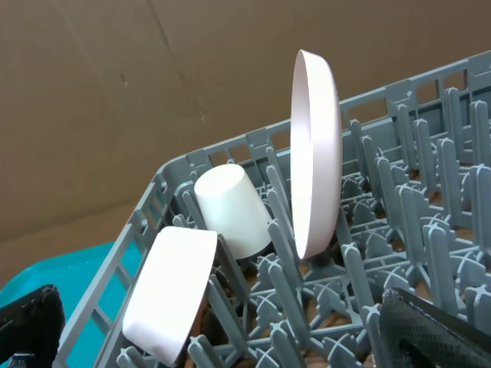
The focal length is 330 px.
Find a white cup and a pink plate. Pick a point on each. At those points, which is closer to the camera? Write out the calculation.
White cup: pixel (233, 209), depth ≈ 32.8 cm
Pink plate: pixel (315, 153), depth ≈ 21.1 cm
Compare the depths: 21.1 < 32.8
Closer: pink plate
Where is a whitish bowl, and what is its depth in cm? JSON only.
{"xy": [170, 291], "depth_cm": 24.5}
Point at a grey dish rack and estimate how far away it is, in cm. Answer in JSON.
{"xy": [428, 174], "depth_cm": 35.5}
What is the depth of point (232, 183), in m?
0.328
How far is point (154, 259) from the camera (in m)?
0.277
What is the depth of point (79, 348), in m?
0.369
